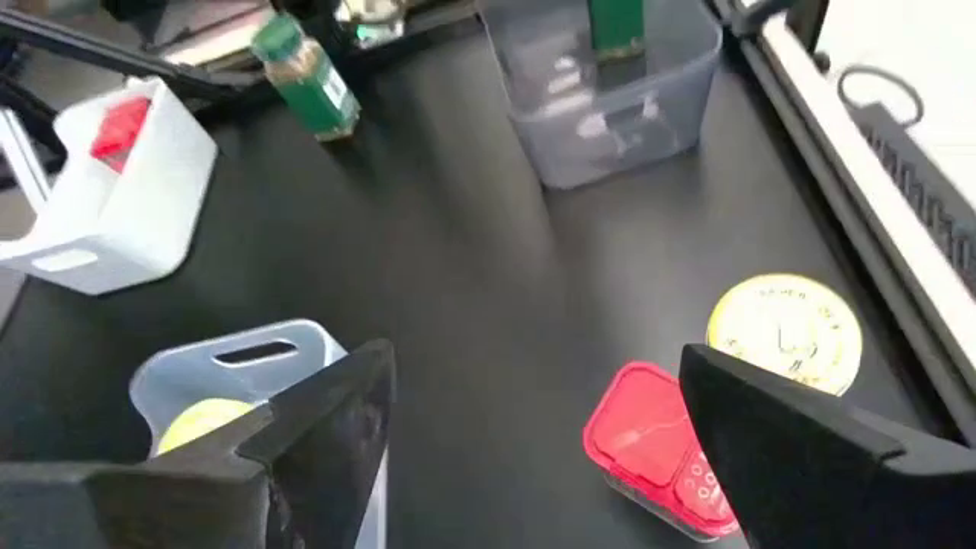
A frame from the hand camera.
> Describe the red lid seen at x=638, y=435's position with the gripper's fingertips as the reference point: three values x, y, z in cm, camera axes x right, y forward, z up.
4.8, 9.1, -4.5
